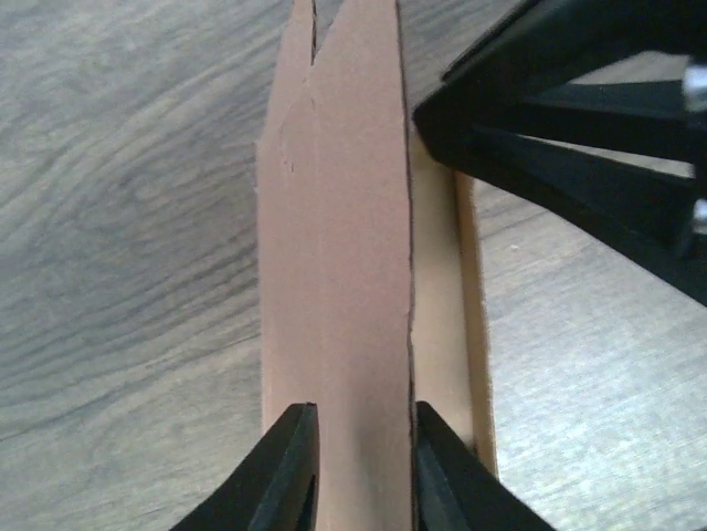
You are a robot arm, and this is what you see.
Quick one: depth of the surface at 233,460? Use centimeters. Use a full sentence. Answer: Seen from the camera, the surface at 233,460 lies at a depth of 25.5 centimeters.
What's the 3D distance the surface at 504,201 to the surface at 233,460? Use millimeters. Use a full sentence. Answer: The direct distance between the surface at 504,201 and the surface at 233,460 works out to 214 millimeters.
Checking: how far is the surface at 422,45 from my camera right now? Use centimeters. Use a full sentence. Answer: The camera is separated from the surface at 422,45 by 23.9 centimeters.
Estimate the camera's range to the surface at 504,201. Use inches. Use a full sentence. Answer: The surface at 504,201 appears at a camera distance of 9.1 inches.
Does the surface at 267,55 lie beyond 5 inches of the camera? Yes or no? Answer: Yes
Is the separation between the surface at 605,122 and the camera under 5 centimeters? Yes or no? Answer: No
